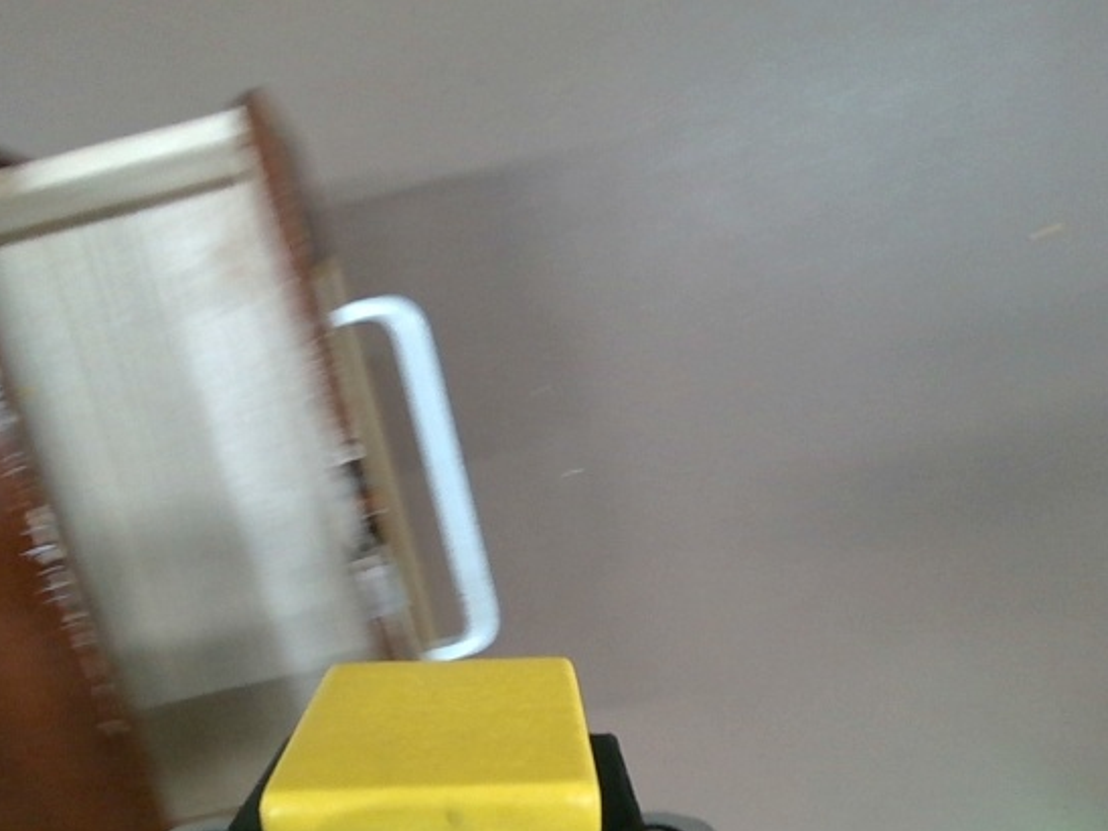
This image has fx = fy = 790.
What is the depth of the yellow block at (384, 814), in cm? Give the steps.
True size ~ 5.0 cm
Opposite edges: (262, 814), (600, 814)
Size in the image = 600 - 262 = 338 px
Distance = focal length * true size / size in the image = 790 * 5.0 / 338 = 11.7 cm
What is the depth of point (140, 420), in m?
0.370
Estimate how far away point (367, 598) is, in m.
0.328
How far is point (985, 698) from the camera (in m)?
0.521
